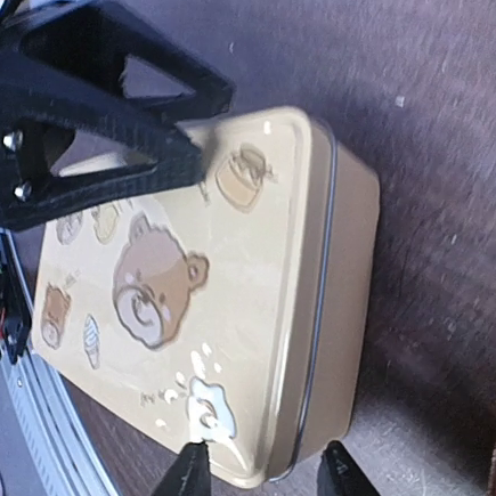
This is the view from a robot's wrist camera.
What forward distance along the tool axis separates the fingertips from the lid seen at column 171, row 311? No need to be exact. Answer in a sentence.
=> Along the gripper's pointing direction, the lid seen at column 171, row 311 lies ahead of the fingertips by 2 in.
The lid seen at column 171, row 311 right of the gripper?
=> No
